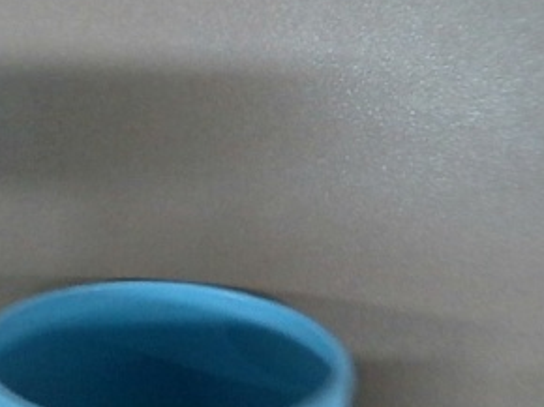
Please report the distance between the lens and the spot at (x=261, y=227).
7.5 inches
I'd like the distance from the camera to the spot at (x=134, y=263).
7.5 inches
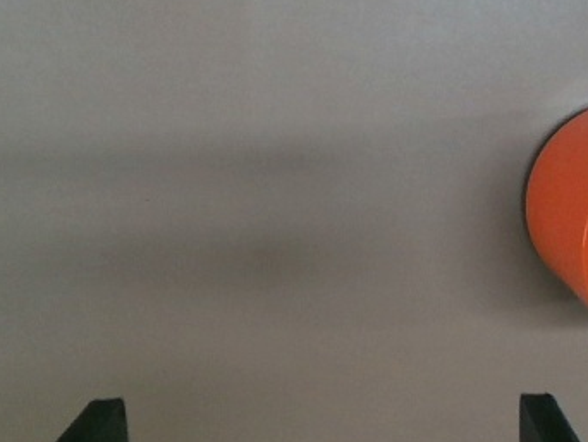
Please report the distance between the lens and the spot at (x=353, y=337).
25.8 inches
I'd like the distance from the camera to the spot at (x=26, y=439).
28.3 inches
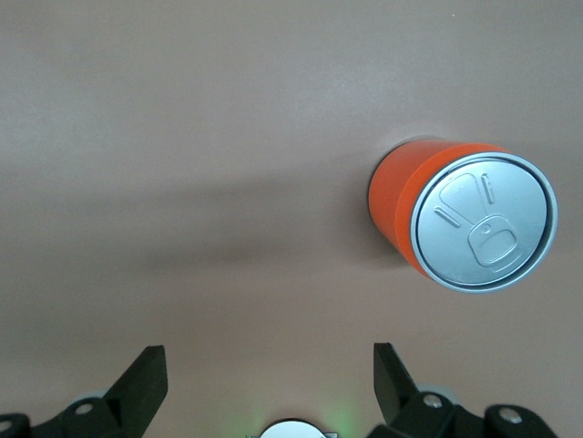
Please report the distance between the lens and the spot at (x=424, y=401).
4.1 inches
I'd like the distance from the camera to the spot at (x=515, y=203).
15.3 inches
